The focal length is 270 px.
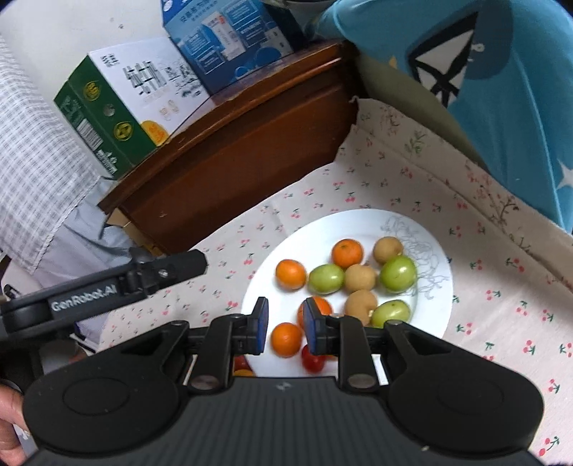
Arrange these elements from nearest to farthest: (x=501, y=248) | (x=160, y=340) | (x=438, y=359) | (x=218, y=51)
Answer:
(x=438, y=359)
(x=160, y=340)
(x=501, y=248)
(x=218, y=51)

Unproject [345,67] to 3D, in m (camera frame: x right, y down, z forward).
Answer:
(0.086, -0.243, 0.310)

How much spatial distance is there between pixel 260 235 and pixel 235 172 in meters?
0.115

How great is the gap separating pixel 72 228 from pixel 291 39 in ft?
2.173

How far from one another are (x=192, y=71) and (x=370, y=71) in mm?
447

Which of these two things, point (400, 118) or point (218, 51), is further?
point (218, 51)

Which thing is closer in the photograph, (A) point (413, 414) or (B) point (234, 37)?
(A) point (413, 414)

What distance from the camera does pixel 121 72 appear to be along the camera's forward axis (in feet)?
0.956

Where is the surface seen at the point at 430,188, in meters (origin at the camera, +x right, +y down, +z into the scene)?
(0.150, -0.053, 0.239)

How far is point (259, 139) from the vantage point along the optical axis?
37.2 cm

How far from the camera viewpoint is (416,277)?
0.199m

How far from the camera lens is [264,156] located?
392 millimetres

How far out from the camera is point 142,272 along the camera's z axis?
132 mm

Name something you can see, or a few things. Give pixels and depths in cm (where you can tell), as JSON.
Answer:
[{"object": "small orange", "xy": [286, 341], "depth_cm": 21.0}, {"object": "red tomato", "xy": [312, 359]}, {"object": "white plate", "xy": [442, 287], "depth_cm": 18.4}]

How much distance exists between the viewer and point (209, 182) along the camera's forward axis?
0.409 meters

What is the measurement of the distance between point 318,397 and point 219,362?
0.029 meters

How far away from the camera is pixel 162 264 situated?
0.497 ft

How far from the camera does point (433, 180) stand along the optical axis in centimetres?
23.2
